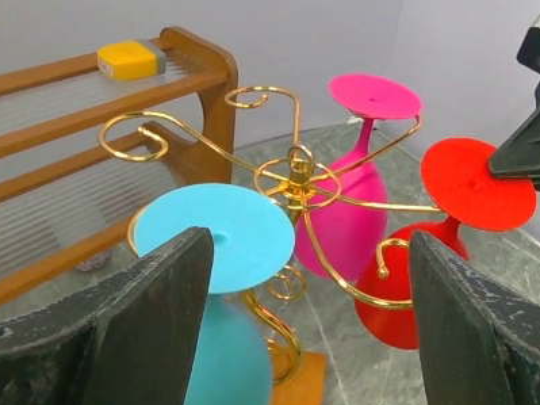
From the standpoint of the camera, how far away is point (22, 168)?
66.0cm

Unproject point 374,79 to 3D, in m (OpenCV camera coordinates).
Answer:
(0.087, -0.103, 0.430)

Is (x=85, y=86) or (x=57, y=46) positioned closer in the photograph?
(x=85, y=86)

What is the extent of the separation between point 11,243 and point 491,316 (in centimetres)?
52.7

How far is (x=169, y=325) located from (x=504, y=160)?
269mm

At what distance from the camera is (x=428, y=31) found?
3.091 ft

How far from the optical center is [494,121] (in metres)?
0.879

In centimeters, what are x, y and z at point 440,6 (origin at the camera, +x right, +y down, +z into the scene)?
(30.5, -35.1, 90.3)

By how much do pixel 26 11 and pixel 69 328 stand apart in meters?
0.675

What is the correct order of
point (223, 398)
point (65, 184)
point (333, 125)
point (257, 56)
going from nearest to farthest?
point (223, 398)
point (65, 184)
point (257, 56)
point (333, 125)

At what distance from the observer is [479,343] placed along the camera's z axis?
0.085 meters

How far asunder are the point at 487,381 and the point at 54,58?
2.401 feet

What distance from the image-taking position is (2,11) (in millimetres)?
642

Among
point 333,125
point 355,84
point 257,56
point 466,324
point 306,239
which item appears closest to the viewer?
point 466,324

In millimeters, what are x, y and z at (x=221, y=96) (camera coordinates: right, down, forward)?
(-48, -107, 543)

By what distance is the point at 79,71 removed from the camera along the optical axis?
1.612 ft

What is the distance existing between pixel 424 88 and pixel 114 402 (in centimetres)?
98.2

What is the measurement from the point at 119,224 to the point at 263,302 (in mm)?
224

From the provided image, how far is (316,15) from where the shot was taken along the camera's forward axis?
2.914 ft

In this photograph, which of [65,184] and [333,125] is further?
[333,125]

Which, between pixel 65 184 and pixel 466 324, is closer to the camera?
pixel 466 324

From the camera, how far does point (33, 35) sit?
0.677 m

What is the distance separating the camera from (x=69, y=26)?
2.273 ft
